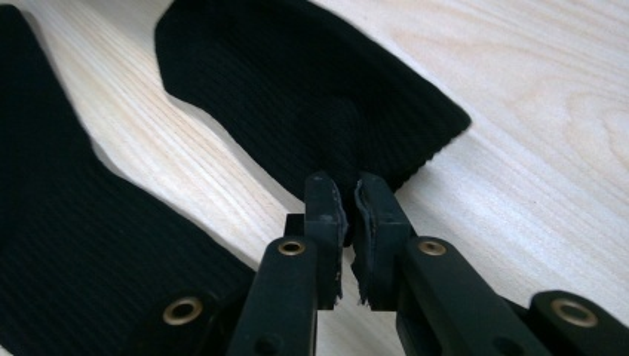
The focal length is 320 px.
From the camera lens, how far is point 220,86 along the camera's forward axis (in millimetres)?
136

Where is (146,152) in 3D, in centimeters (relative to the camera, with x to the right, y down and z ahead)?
(-7.6, -1.2, 14.6)

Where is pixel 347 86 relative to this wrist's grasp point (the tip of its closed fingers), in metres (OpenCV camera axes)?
(0.004, -0.040, 0.008)

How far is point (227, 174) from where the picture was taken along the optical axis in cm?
13.7

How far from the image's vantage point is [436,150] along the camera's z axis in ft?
0.33

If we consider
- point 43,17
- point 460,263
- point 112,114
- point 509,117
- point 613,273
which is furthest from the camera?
point 43,17

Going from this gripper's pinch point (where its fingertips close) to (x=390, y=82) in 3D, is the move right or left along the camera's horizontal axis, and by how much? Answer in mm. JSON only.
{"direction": "right", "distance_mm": 18}

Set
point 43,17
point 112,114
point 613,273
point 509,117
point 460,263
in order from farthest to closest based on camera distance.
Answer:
point 43,17
point 112,114
point 509,117
point 613,273
point 460,263

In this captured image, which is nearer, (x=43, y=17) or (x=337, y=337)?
(x=337, y=337)

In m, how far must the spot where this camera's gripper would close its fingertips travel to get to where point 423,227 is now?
0.04

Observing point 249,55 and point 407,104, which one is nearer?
point 407,104

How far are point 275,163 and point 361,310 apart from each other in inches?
2.36

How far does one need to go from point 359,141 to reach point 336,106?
1.8cm

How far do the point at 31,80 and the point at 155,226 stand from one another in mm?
115

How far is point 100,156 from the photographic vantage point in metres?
0.15

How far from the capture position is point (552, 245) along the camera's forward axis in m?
0.11

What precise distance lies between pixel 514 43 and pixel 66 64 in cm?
22.0

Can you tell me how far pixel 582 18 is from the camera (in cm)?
13.6

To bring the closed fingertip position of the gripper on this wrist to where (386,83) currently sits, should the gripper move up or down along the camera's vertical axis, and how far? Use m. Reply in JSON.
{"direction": "up", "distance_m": 0.040}

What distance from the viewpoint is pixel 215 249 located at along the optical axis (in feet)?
0.35

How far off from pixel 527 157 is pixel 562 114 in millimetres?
24

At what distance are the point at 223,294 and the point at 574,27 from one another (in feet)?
0.57

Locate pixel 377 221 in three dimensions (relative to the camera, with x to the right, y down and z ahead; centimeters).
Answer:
(1.4, 1.0, 7.3)

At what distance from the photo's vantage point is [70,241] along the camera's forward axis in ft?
0.43

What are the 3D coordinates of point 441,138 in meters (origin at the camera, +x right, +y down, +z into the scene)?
(0.040, -0.012, 0.101)

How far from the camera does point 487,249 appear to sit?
0.11 meters

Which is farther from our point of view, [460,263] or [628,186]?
[628,186]
